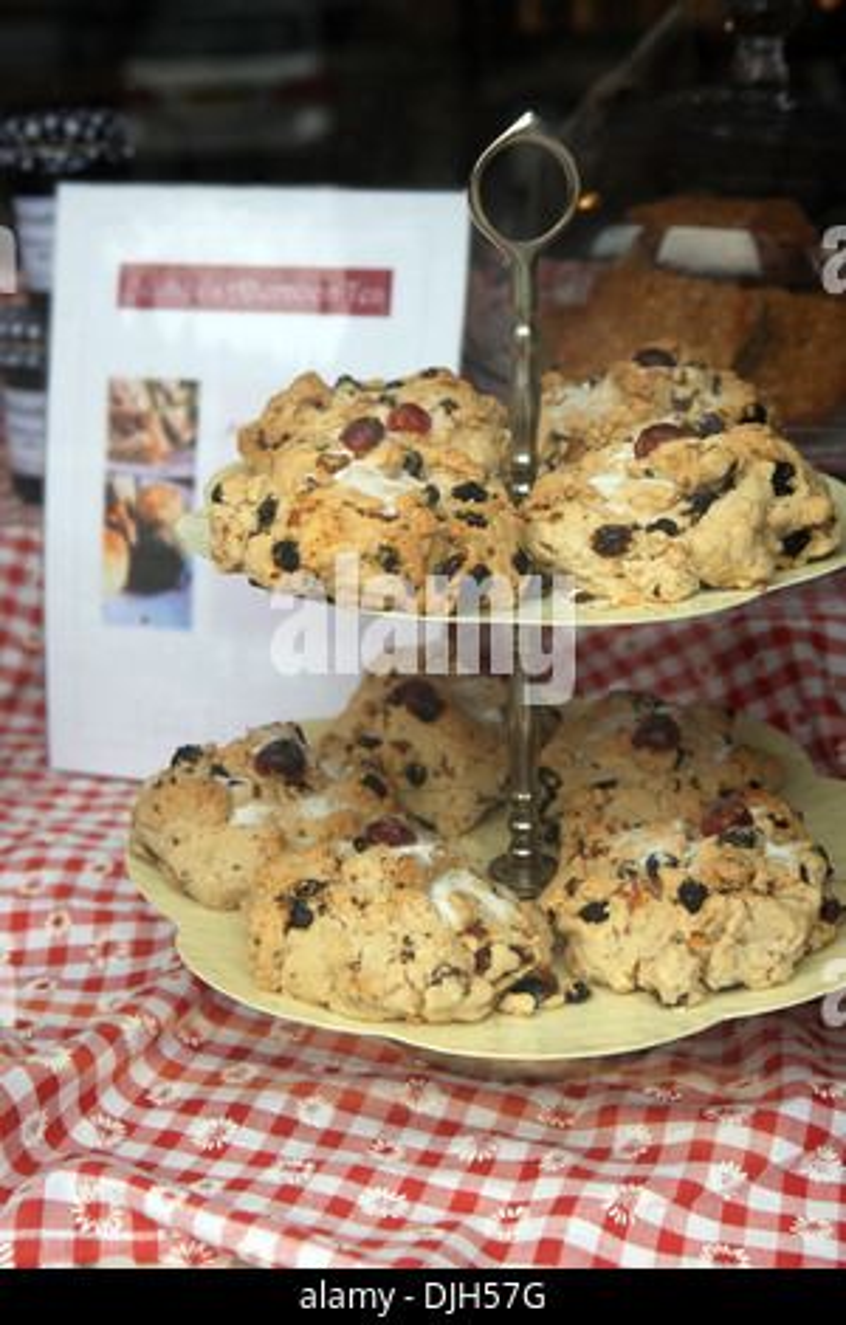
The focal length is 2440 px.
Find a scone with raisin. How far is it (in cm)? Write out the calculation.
Position in the image: (396, 931)
Edge pixels: (243, 906), (551, 957)
Apparent span = sqrt((551 - 243)^2 + (957 - 906)^2) = 312 px
True span: about 12.3 cm
Depth = focal length * true span / apparent span = 2440 * 12.3 / 312 = 96.2 cm
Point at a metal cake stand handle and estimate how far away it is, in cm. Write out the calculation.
Position in the image: (523, 480)
Edge pixels: (523, 892), (528, 114)
Apparent span = sqrt((528 - 523)^2 + (892 - 114)^2) = 778 px
True span: about 33.4 cm
Depth = focal length * true span / apparent span = 2440 * 33.4 / 778 = 104.8 cm
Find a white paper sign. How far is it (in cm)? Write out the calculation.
Position in the image: (176, 421)
Edge pixels: (91, 771), (289, 190)
Apparent span = sqrt((289 - 91)^2 + (771 - 190)^2) = 614 px
True span: about 30.4 cm
Depth = focal length * true span / apparent span = 2440 * 30.4 / 614 = 120.8 cm
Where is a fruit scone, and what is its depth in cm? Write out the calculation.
Position in the image: (370, 491)
Edge pixels: (210, 506), (503, 483)
Apparent span = sqrt((503 - 210)^2 + (506 - 483)^2) = 294 px
True span: about 11.4 cm
Depth = focal length * true span / apparent span = 2440 * 11.4 / 294 = 94.6 cm
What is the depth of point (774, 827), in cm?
101.1
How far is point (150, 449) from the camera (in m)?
1.22
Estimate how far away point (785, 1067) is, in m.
1.01
